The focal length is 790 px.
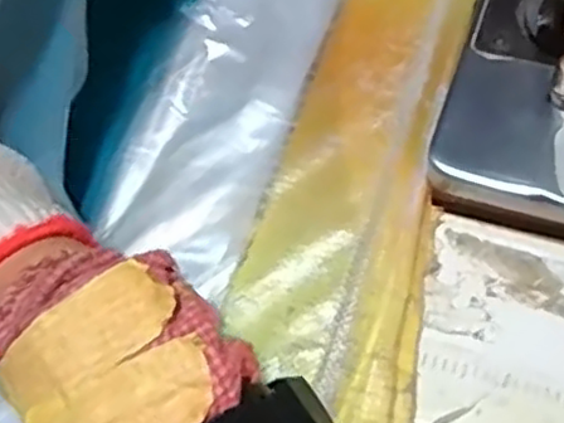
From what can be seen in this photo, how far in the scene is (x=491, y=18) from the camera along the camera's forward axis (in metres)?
0.41

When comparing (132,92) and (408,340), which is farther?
(132,92)

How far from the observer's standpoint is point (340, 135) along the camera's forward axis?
41.8 centimetres

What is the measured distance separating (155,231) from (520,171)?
0.18 m

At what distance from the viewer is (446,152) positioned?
385mm

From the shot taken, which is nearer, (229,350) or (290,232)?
(229,350)

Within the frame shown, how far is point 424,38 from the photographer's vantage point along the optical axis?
433 mm

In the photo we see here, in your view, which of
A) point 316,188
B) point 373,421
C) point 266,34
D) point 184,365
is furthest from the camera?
point 266,34

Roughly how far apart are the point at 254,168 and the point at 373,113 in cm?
6.9

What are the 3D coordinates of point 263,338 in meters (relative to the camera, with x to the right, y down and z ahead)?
(-0.007, 0.059, 0.386)

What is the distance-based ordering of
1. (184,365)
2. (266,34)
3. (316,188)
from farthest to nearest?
(266,34)
(316,188)
(184,365)

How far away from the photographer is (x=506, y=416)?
37.1 centimetres

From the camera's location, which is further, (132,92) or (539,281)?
(132,92)

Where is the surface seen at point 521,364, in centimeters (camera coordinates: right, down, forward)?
(11.8, 7.5, 38.1)

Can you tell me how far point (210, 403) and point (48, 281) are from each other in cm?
7.5

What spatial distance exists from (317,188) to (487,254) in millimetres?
96

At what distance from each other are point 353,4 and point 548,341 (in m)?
0.22

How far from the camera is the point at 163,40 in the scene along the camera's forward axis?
45.9cm

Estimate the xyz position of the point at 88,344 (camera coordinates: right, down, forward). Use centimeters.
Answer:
(-6.3, 4.4, 28.5)

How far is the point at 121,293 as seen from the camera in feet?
0.96

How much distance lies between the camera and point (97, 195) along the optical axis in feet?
1.41

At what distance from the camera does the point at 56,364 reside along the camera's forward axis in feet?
0.94
